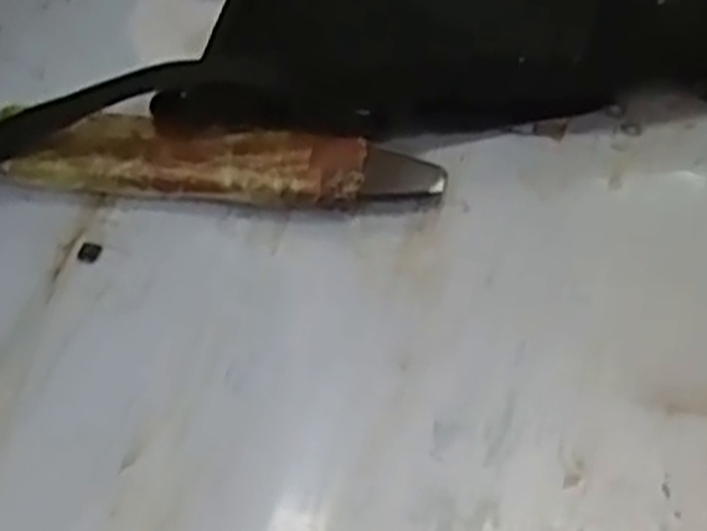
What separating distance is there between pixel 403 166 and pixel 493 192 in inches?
1.49

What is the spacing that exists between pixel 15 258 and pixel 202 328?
86 mm

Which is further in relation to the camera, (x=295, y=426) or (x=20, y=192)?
(x=20, y=192)

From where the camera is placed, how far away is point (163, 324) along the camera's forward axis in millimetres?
360

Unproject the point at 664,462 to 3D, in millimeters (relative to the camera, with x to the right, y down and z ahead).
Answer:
(101, 64, 319)

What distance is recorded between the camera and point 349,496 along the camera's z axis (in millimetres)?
319

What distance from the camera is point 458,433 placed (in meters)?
0.331

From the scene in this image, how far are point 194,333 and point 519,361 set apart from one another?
0.117 m

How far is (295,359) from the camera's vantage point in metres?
0.350

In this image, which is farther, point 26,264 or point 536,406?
point 26,264

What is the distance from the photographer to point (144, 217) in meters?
0.396

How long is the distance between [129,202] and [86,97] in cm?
4.7

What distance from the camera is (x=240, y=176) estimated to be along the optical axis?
38.3 cm

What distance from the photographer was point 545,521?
1.021 feet

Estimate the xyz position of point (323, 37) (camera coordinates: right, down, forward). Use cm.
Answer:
(-1.2, -9.2, 39.4)

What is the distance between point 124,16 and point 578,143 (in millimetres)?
227

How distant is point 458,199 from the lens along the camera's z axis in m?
0.390

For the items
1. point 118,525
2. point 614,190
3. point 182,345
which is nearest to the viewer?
point 118,525

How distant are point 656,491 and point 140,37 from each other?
0.309 meters

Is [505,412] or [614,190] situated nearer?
[505,412]

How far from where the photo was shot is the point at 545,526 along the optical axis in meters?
0.310

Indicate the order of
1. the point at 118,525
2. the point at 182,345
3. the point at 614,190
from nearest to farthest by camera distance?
1. the point at 118,525
2. the point at 182,345
3. the point at 614,190

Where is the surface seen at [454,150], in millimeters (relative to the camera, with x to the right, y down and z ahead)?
(42, -47, 403)
